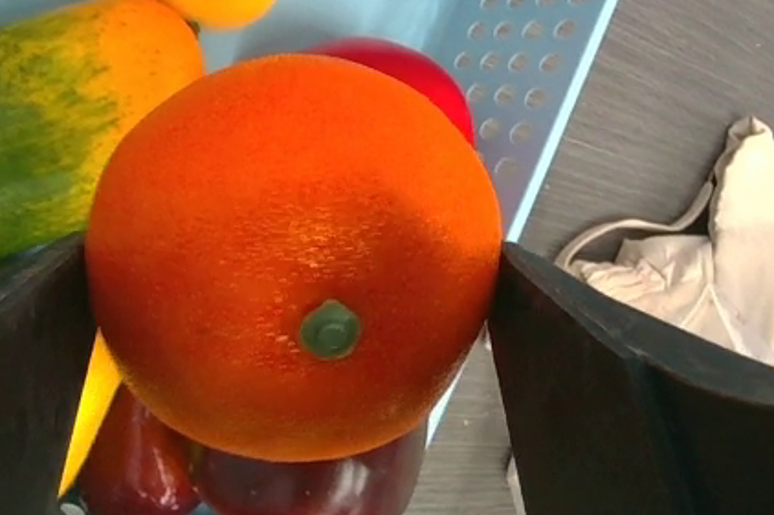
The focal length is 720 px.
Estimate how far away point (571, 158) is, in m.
0.390
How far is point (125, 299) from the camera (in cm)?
11.9
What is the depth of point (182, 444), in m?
0.243
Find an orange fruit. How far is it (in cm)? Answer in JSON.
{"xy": [294, 233], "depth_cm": 11.2}
